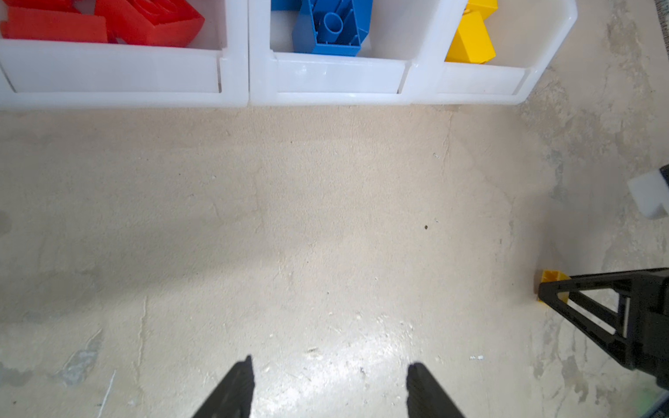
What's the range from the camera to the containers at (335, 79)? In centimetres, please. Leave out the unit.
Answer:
18.5
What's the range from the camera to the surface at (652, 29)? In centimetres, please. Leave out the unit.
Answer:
42.7
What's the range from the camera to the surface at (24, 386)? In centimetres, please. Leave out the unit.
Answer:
14.7
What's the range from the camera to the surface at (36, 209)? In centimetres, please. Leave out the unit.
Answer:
15.7
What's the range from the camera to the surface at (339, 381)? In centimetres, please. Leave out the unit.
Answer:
20.5
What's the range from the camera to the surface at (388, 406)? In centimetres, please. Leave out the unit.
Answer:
21.6
